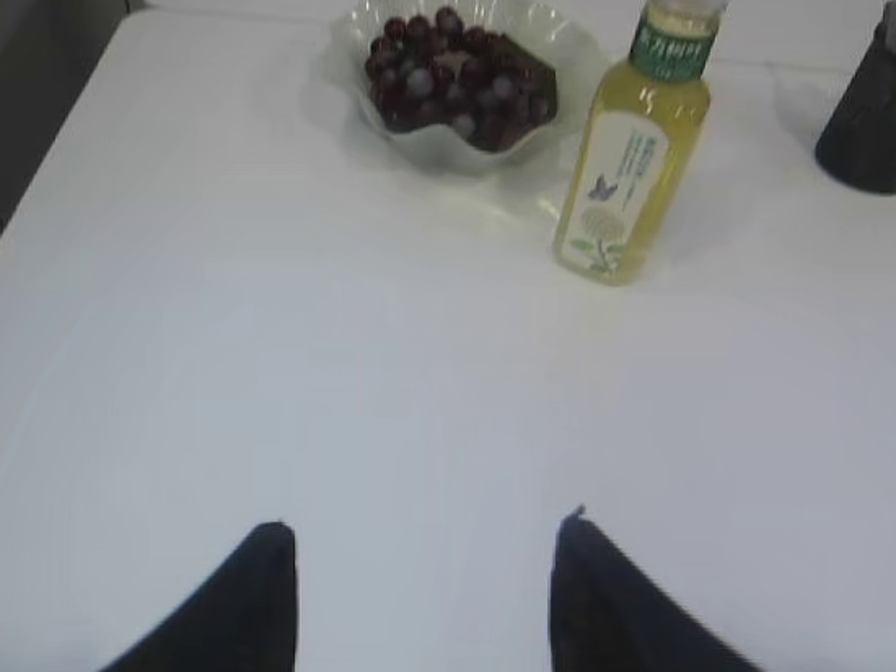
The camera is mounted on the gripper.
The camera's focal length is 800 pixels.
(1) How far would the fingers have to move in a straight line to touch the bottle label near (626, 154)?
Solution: 35.8cm.
